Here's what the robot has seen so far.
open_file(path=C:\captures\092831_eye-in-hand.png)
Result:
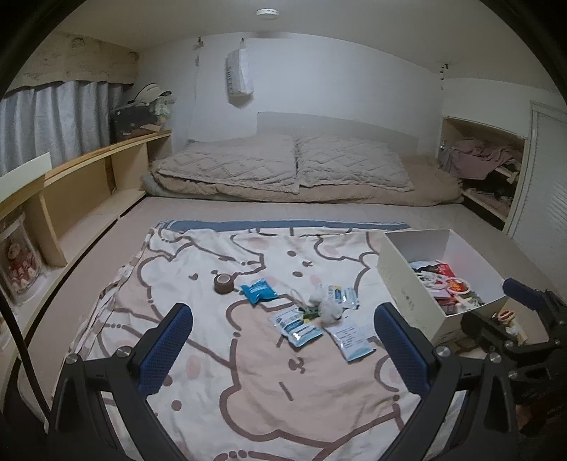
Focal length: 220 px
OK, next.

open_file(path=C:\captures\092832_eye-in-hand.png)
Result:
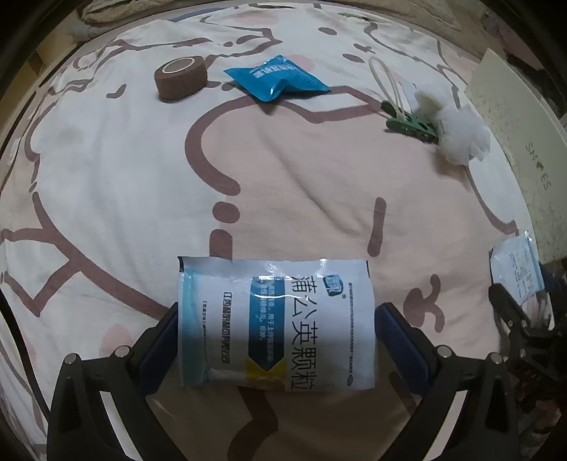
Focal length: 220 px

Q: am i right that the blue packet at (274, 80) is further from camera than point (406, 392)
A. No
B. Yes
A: B
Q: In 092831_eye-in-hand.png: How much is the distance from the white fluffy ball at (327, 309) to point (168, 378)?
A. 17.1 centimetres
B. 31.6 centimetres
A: B
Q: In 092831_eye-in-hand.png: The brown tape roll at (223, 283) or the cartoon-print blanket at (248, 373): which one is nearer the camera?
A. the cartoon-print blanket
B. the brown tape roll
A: A
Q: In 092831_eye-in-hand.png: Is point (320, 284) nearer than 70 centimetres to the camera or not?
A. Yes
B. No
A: A
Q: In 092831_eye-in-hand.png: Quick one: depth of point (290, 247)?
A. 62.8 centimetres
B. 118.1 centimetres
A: A
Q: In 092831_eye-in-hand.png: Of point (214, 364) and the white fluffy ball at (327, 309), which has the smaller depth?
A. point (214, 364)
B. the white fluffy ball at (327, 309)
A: A
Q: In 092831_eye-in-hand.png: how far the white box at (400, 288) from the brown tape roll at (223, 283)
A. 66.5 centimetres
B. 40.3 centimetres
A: B
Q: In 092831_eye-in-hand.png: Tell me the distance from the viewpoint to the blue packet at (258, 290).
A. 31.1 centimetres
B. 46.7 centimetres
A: B
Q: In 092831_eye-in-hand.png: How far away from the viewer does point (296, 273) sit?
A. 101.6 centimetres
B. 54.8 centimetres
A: B
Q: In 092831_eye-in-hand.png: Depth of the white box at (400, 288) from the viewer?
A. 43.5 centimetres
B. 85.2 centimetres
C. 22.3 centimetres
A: A
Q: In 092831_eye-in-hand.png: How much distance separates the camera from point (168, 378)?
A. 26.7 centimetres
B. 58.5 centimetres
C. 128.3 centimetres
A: A
